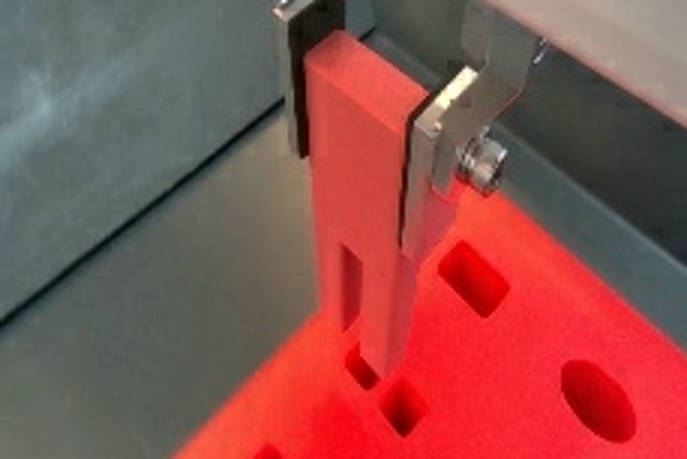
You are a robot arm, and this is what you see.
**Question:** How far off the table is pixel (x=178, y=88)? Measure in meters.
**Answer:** 0.035 metres

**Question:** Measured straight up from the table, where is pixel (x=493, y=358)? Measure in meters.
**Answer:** 0.050 metres

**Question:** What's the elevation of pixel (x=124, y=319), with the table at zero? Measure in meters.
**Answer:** 0.000 metres

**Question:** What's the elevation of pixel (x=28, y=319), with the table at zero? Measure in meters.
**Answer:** 0.000 metres

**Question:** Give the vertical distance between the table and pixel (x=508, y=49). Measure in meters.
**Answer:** 0.202 metres

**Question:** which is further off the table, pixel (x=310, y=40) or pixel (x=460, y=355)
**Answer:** pixel (x=310, y=40)

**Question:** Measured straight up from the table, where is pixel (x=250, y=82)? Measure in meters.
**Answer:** 0.019 metres

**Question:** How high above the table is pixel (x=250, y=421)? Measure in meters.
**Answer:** 0.049 metres

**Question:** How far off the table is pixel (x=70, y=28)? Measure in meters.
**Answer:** 0.076 metres

